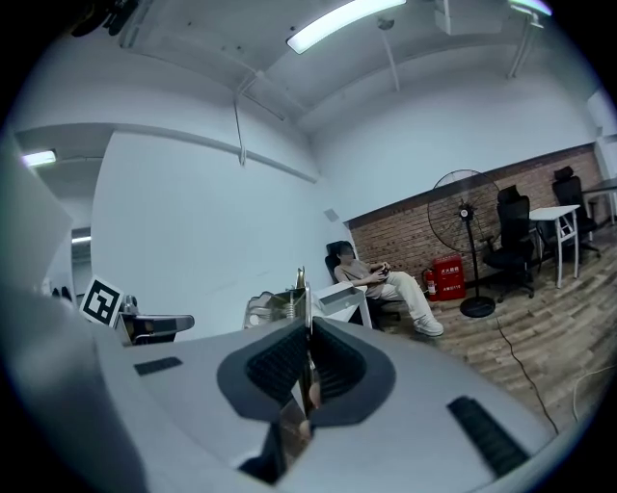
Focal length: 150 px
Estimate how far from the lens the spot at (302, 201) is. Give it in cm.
~179 centimeters.
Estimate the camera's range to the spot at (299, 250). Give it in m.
~1.48 meters.
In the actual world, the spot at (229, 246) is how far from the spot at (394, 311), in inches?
~77 inches.
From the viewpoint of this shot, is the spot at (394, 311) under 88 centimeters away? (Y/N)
N.
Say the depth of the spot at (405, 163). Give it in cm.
~159 centimeters.
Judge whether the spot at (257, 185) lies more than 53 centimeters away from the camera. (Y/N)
Y.
